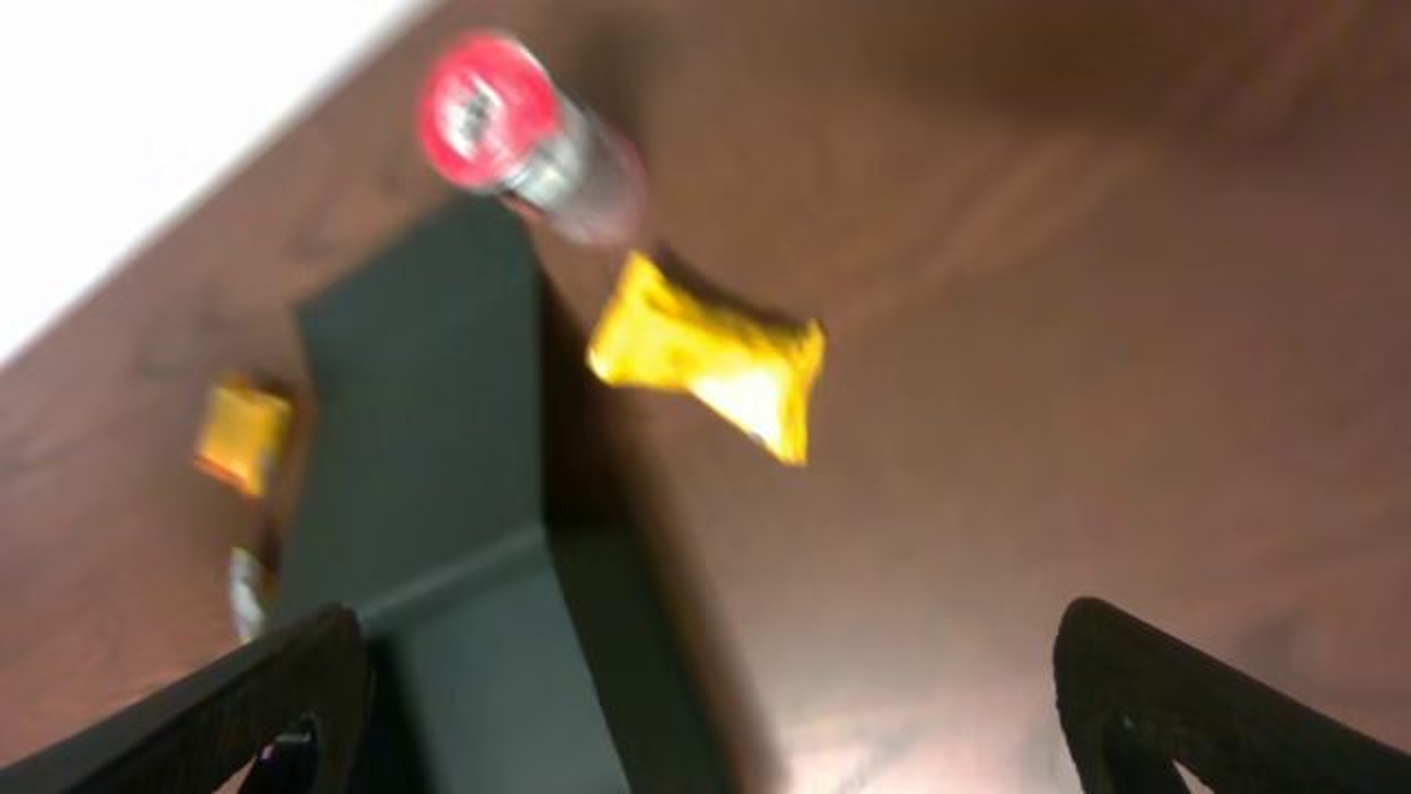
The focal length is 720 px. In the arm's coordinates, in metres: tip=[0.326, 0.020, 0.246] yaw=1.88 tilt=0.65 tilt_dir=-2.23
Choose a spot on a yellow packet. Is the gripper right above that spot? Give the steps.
Yellow packet: at (673, 342)
Spot straight below the gripper: (923, 516)
Error right in the image ≈ -0.112 m
Error up in the image ≈ 0.082 m
Image right, in the arm's axes = (cos(yaw), sin(yaw)) = (cos(1.88), sin(1.88)) = (-0.304, 0.953)
Image up, in the arm's axes = (-sin(yaw), cos(yaw)) = (-0.953, -0.304)
Move = error right * image right + error up * image up = -0.112 * (-0.304, 0.953) + 0.082 * (-0.953, -0.304) = (-0.044, -0.132) m
Target = tip + move = (0.326, 0.020) + (-0.044, -0.132) = (0.282, -0.112) m
Length of the move = sqrt((-0.044)^2 + (-0.132)^2) = 0.139 m
Lined up (within 0.02 m)? 0.139 >= 0.02, so no
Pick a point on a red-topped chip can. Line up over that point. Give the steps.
Red-topped chip can: at (521, 146)
Spot straight below the gripper: (923, 516)
Error right in the image ≈ -0.159 m
Error up in the image ≈ 0.165 m
Image right, in the arm's axes = (cos(yaw), sin(yaw)) = (cos(1.88), sin(1.88)) = (-0.304, 0.953)
Image up, in the arm's axes = (-sin(yaw), cos(yaw)) = (-0.953, -0.304)
Move = error right * image right + error up * image up = -0.159 * (-0.304, 0.953) + 0.165 * (-0.953, -0.304) = (-0.109, -0.202) m
Target = tip + move = (0.326, 0.020) + (-0.109, -0.202) = (0.217, -0.182) m
Length of the move = sqrt((-0.109)^2 + (-0.202)^2) = 0.230 m
Lined up already (within 0.02 m)? 0.230 >= 0.02, so no
